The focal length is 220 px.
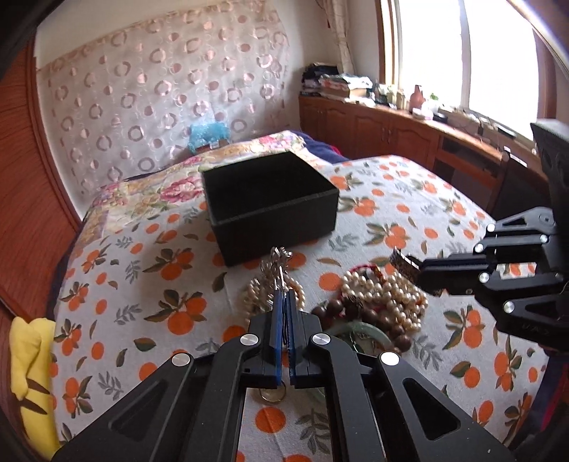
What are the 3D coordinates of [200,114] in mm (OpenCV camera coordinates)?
(-759, -1152, 1641)

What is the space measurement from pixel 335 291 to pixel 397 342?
74 mm

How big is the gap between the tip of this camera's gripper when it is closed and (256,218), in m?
0.09

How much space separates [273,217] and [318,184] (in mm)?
77

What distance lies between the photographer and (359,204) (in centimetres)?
28.6

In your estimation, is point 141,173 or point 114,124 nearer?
point 114,124

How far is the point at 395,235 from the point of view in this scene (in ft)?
0.79

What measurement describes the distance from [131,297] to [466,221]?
0.46 meters

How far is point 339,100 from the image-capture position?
1.49m

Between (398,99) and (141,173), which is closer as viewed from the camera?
(398,99)

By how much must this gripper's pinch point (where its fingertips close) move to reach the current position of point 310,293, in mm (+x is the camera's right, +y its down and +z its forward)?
(24, 12, 61)

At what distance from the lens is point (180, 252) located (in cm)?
23.8

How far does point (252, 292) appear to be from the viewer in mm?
190

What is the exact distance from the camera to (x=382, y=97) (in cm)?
139.7

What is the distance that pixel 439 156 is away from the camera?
97.9cm

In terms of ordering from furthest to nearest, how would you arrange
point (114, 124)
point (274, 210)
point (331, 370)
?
point (114, 124) → point (274, 210) → point (331, 370)

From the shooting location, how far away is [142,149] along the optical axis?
1.52m

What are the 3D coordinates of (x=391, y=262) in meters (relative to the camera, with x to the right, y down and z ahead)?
(0.082, 0.016, 0.153)

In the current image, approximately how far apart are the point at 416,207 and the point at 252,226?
0.24m

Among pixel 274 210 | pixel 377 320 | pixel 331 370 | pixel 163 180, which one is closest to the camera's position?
pixel 331 370

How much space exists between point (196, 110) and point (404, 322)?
210.4 centimetres

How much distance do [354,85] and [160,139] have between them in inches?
66.79

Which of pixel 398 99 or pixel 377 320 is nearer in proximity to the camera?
pixel 377 320

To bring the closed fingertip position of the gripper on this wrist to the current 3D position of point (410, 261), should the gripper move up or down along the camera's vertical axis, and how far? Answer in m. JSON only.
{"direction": "up", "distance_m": 0.020}

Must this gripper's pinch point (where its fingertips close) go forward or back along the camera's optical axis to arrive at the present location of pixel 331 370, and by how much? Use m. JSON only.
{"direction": "back", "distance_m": 0.068}

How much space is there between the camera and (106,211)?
84.4 centimetres

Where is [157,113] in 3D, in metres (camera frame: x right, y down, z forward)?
(-1.087, -1.104, 1.413)
